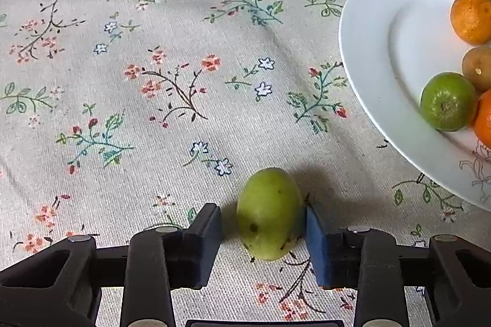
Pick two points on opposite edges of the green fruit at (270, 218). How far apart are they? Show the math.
Actual size ≈ 3.7 cm
Endpoints: (270, 168), (270, 260)
Size in pixels = 260 − 168 = 92 px
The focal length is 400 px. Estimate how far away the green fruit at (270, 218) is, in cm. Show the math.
Distance from the camera = focal length × actual size ÷ size in pixels = 400 × 3.7 ÷ 92 = 16.1 cm
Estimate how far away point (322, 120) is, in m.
0.200
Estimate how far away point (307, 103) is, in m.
0.205
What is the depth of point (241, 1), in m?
0.253
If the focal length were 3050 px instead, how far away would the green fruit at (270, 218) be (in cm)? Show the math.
Distance from the camera = focal length × actual size ÷ size in pixels = 3050 × 3.7 ÷ 92 = 122.7 cm
